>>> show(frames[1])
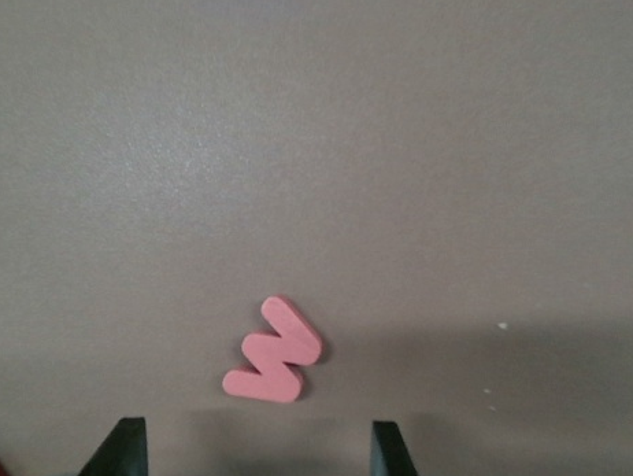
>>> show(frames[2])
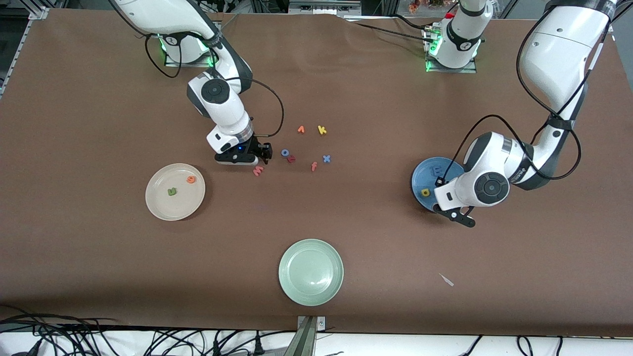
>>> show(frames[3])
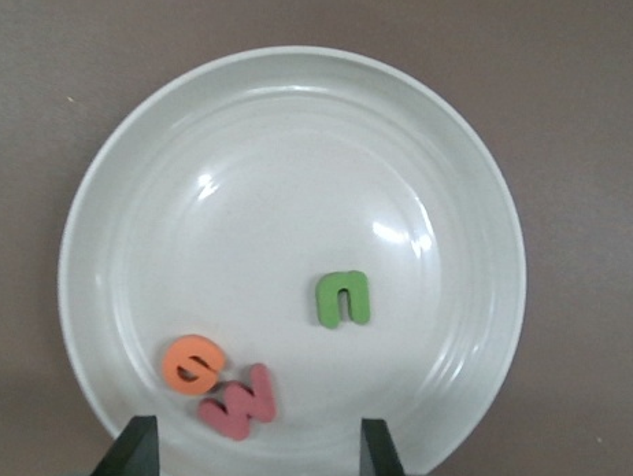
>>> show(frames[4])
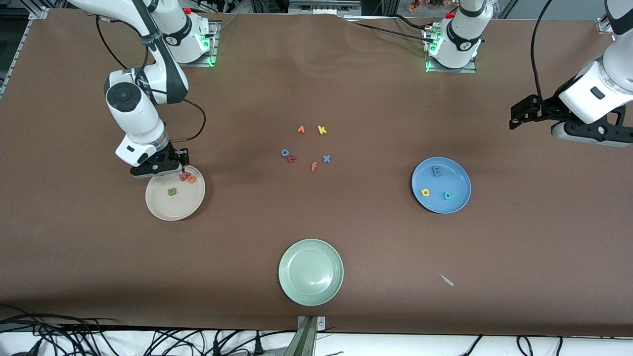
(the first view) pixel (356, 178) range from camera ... 179 millimetres
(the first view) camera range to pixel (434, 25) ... 178 millimetres
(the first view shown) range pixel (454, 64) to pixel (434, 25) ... 15 millimetres
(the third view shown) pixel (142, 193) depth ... 219 millimetres
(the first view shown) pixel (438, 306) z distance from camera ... 175 millimetres
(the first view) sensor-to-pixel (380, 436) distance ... 141 millimetres
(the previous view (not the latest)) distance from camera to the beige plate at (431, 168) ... 244 millimetres
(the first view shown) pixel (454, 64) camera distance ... 177 millimetres
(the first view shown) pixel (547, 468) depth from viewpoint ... 171 millimetres
